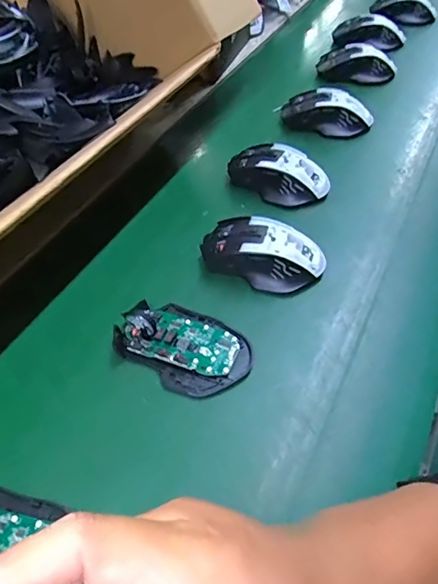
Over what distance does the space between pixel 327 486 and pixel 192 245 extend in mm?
270

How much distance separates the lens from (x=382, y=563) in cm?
18.0

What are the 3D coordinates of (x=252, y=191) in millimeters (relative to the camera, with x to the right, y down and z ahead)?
(38, -115, 524)

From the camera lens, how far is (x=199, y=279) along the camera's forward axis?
0.449 meters

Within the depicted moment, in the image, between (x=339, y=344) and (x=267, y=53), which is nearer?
(x=339, y=344)

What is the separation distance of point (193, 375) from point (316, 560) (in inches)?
8.54

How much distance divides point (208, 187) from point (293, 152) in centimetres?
10.6

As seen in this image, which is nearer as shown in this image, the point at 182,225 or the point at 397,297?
the point at 397,297

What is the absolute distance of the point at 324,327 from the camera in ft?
1.326

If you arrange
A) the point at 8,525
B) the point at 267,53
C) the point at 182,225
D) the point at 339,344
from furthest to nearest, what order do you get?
1. the point at 267,53
2. the point at 182,225
3. the point at 339,344
4. the point at 8,525

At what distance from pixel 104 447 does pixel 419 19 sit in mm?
919

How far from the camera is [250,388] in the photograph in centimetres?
36.4

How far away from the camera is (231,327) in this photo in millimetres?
404

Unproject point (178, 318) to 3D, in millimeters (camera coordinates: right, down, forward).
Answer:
(-36, 24, 405)

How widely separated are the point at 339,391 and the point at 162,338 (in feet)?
0.492

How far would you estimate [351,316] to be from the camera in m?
0.409

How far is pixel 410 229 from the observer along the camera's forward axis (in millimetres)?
483

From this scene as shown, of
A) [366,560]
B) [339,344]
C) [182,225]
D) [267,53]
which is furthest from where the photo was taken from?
[267,53]

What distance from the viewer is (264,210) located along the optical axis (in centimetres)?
50.8

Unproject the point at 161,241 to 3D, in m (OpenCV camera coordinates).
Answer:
(-0.062, -0.055, 0.495)

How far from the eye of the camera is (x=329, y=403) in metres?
0.354

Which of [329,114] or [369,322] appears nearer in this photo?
[369,322]

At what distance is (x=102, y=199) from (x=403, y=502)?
1.596 ft
